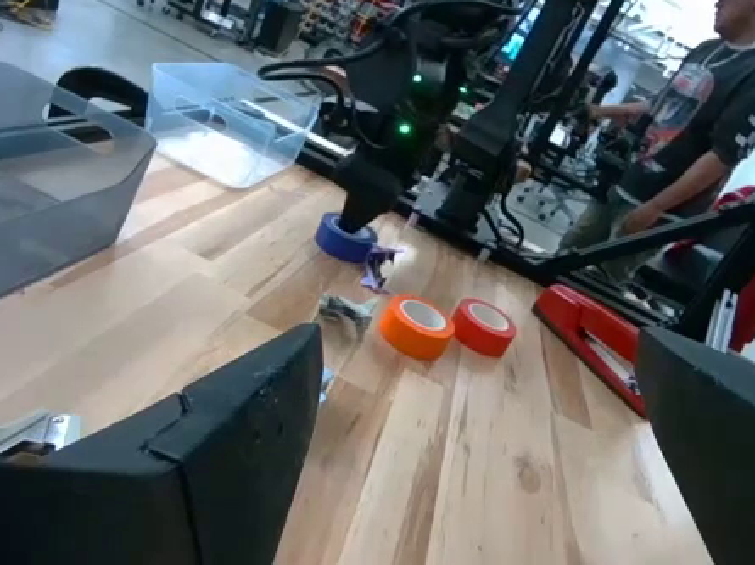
(1) Let's figure out how wide the roll at pixel (414, 326) is.
Solution: 2.4 inches
